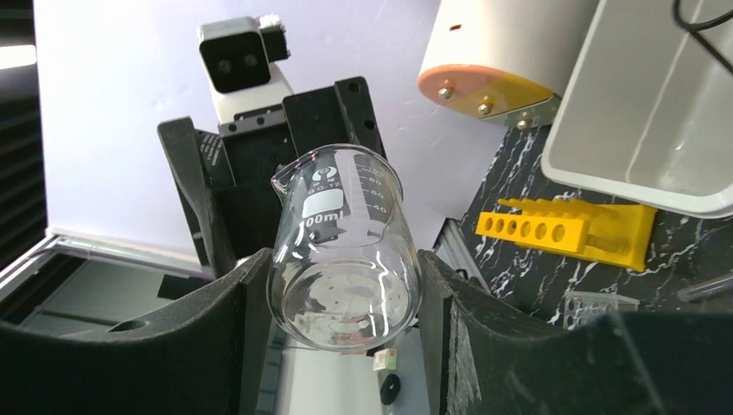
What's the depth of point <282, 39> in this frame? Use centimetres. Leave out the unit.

26.1

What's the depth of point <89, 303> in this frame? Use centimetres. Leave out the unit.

314.6

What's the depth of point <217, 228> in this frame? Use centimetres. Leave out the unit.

20.6

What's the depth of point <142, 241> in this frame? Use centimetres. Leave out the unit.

93.9

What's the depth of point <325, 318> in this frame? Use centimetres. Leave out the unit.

11.9

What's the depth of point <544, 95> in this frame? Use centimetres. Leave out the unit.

51.9

